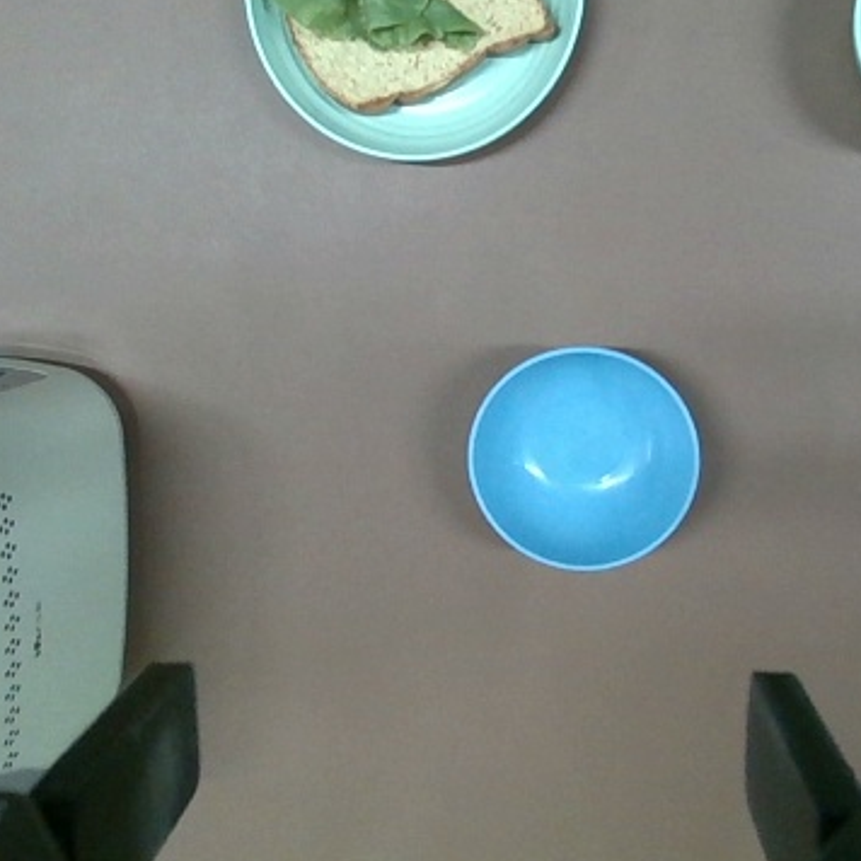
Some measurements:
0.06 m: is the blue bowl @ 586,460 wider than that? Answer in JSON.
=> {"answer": true}
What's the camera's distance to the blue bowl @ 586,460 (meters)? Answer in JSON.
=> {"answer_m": 0.595}
